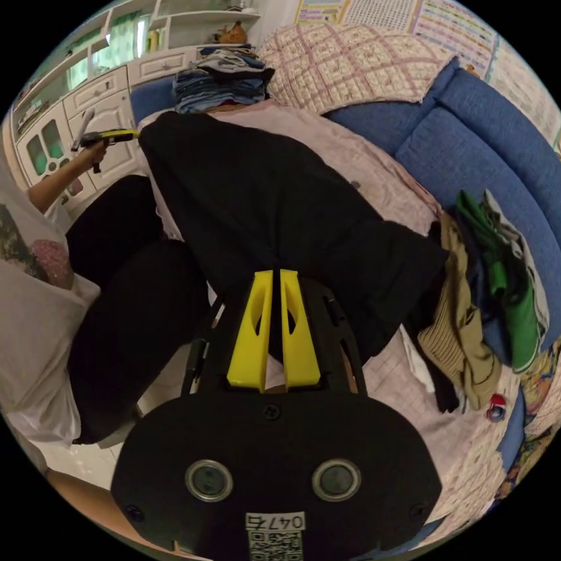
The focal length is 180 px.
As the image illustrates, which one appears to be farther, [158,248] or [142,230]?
[142,230]

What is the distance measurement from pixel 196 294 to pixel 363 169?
57.8cm

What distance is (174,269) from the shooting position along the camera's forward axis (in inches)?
10.35

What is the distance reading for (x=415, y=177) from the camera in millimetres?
442

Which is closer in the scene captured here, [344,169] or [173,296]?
[173,296]

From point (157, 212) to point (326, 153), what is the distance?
52.9 centimetres

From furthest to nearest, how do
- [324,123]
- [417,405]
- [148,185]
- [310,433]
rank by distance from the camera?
[324,123] > [148,185] > [417,405] > [310,433]

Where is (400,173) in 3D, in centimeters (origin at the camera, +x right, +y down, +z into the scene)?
(40.9, -36.5, 46.4)

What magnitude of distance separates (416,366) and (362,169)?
549mm

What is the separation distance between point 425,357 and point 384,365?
3.12 inches

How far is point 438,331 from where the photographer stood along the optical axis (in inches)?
7.45

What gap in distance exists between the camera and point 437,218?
42.2 cm

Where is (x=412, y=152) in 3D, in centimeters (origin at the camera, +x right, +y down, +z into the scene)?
(45.2, -43.9, 41.6)

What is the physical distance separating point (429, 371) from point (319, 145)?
2.248 feet

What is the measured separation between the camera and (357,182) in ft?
1.39

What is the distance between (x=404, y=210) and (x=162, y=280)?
0.59m

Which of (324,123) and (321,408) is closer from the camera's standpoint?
(321,408)

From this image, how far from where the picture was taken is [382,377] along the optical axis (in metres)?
0.22

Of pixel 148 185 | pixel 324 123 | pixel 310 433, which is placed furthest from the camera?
pixel 324 123

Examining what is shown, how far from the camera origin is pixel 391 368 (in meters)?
0.23

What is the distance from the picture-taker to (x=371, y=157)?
508 millimetres

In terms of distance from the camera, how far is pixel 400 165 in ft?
1.52

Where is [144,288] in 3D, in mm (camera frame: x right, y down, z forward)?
(-214, 14, 235)
